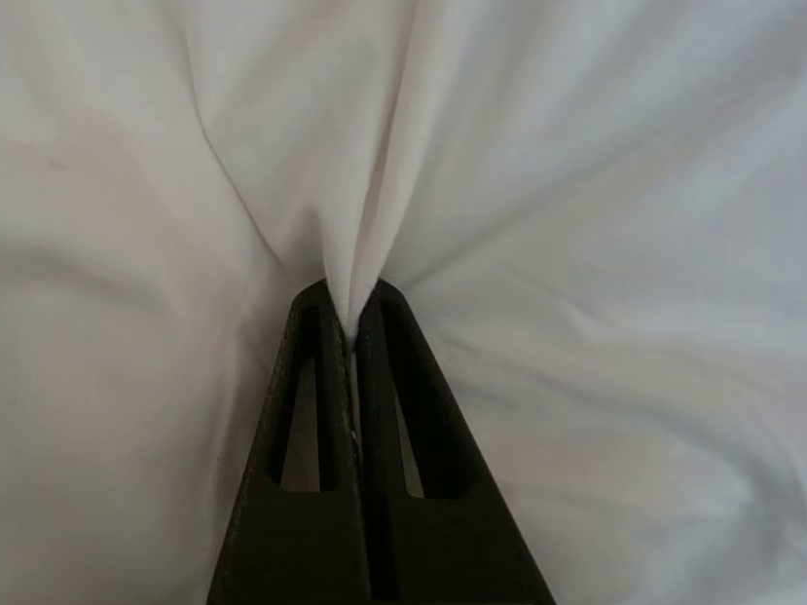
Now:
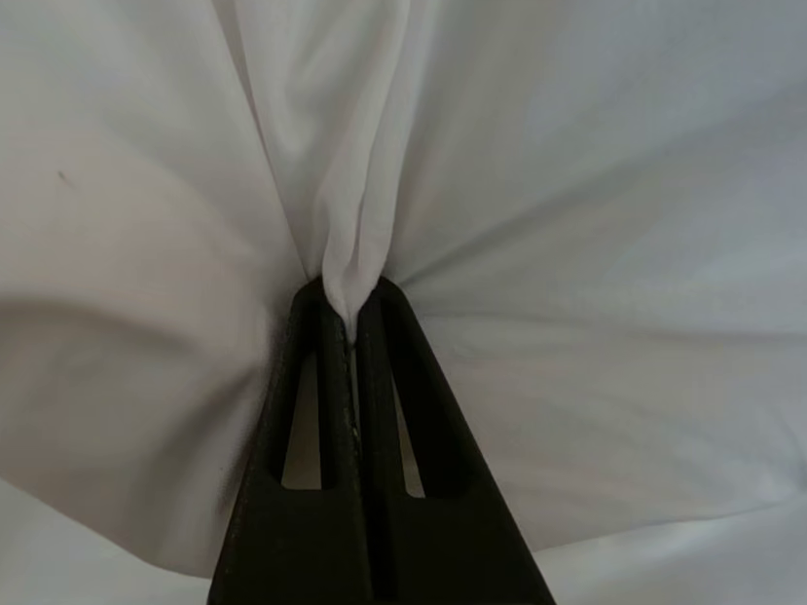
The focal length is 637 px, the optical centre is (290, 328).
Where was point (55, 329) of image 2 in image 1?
out of view
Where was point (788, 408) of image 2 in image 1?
out of view
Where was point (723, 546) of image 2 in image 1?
out of view
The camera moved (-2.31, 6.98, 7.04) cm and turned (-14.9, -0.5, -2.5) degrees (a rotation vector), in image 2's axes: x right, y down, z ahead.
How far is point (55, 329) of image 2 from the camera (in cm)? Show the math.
Match in image 1: out of view, so can't triangulate
Estimated depth: about 13.4 cm
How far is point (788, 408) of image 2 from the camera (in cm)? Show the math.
Match in image 1: out of view, so can't triangulate
Estimated depth: about 14.8 cm
